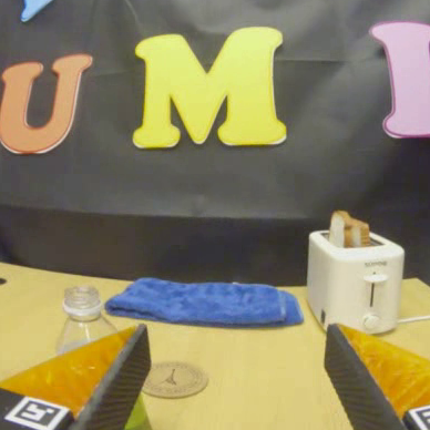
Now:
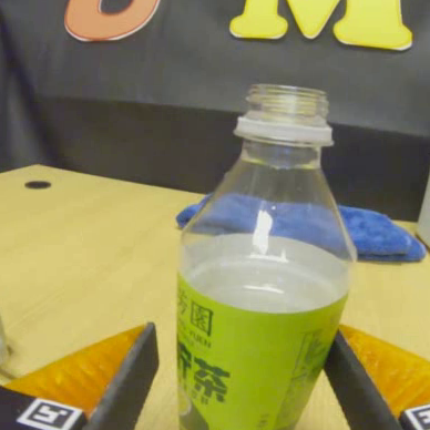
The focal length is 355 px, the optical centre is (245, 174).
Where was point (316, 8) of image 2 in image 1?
[202, 114]
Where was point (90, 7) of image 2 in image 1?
[17, 120]
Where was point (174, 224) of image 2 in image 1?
[106, 309]
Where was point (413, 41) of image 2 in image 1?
[287, 134]
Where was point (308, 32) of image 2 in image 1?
[197, 138]
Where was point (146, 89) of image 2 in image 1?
[73, 196]
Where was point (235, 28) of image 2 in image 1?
[137, 139]
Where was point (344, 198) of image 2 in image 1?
[239, 277]
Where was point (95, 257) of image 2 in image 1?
[48, 345]
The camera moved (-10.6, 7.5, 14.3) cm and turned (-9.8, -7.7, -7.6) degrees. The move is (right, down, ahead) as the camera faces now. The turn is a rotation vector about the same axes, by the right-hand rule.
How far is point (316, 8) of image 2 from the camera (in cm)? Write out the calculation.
Same point in image 1: (202, 114)
Lens distortion: too large to triangulate
Depth: about 61.9 cm
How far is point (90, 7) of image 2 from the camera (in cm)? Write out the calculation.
Same point in image 1: (17, 120)
Lens distortion: too large to triangulate
Depth: about 77.1 cm
